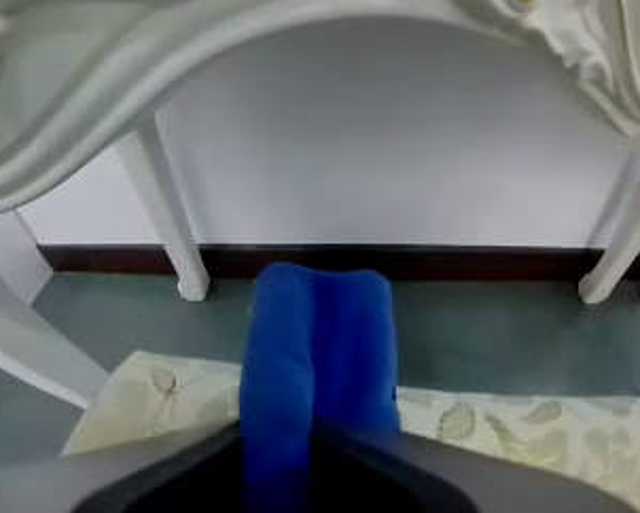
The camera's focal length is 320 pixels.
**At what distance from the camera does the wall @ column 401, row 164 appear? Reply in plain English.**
The wall @ column 401, row 164 lies at roughly 56.6 centimetres from the camera.

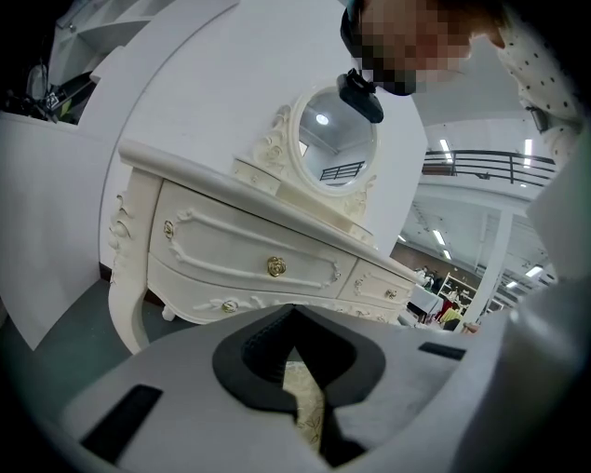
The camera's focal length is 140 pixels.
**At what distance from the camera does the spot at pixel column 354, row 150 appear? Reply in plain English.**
The spot at pixel column 354, row 150 lies at roughly 70.3 centimetres from the camera.

